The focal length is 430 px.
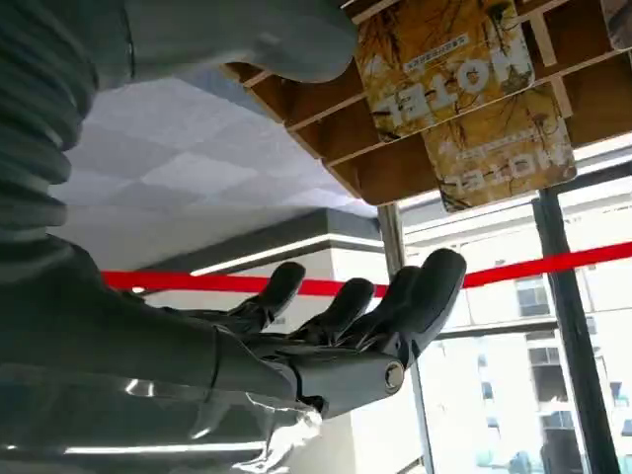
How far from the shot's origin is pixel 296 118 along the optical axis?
0.560 feet

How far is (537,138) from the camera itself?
15.6 cm

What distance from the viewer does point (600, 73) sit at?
15.0 cm

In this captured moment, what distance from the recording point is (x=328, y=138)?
18.8 centimetres

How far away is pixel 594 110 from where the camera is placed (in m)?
0.150
